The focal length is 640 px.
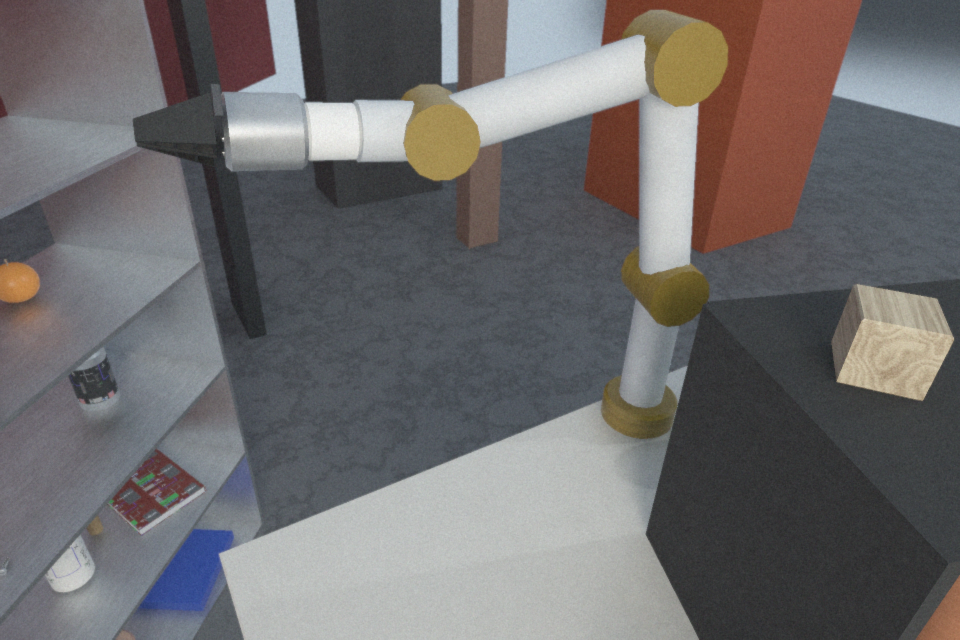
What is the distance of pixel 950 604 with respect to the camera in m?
0.478

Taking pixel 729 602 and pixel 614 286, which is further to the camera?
pixel 614 286

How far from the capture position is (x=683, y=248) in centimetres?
62.7

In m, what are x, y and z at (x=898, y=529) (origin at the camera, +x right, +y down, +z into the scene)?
(0.210, 0.105, 0.322)

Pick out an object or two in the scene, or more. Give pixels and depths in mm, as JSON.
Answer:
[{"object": "cube", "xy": [890, 342], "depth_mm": 383}]

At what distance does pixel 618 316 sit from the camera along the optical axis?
2.226 metres

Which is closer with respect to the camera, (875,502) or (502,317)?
(875,502)

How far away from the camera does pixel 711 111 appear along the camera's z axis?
2430mm

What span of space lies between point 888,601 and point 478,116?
43.4 cm

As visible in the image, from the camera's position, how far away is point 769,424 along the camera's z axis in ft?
1.371

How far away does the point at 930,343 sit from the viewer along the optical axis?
374mm

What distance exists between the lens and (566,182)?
3.307 m

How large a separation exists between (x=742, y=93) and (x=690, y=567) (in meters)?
2.174

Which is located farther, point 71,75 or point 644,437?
point 71,75

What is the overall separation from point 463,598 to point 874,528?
0.345m

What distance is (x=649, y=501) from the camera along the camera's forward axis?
663mm

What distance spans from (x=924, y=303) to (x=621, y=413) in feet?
1.212

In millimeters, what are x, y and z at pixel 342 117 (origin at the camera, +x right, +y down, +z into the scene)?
(-110, -162, 515)
